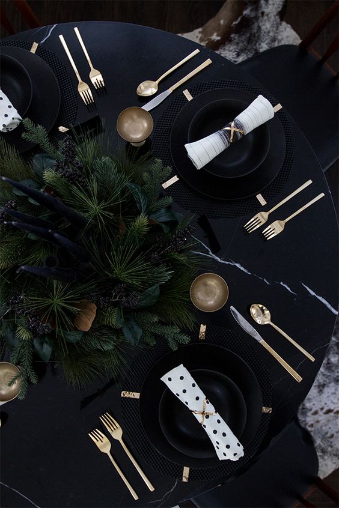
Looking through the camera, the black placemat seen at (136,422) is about 1.57 m away.
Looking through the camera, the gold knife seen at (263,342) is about 1.59 m away.
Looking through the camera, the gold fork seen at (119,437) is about 1.57 m away.
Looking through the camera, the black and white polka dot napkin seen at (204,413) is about 1.51 m away.
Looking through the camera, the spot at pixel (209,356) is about 1.57 m away.
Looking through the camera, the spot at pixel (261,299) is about 1.62 m away.
